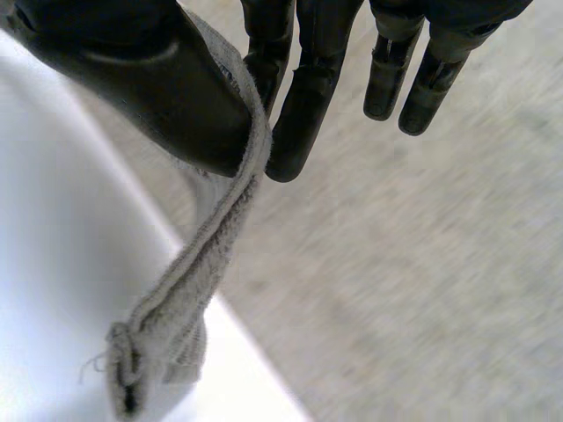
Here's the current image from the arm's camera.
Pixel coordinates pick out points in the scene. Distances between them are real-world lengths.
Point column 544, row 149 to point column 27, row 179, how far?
28.7 inches
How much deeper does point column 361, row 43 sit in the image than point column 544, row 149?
3.9 inches
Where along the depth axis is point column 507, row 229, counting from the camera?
19.6 inches
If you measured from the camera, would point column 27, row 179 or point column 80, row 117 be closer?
Point column 27, row 179
